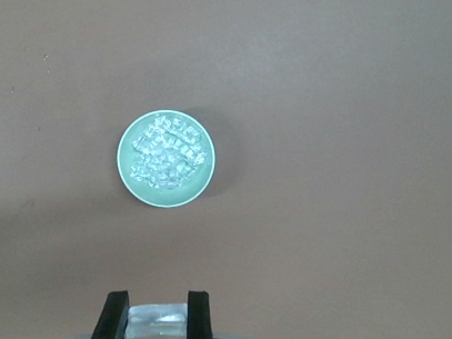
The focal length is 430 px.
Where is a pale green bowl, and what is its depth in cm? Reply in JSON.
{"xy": [189, 190], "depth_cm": 60.6}
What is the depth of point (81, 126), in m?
0.639
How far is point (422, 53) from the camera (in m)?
0.607
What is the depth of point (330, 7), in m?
0.605
